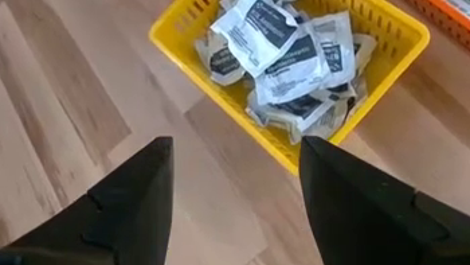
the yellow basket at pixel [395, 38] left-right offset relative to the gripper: Right 4.5 inches.
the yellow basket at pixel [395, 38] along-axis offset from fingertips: 6.7 inches.
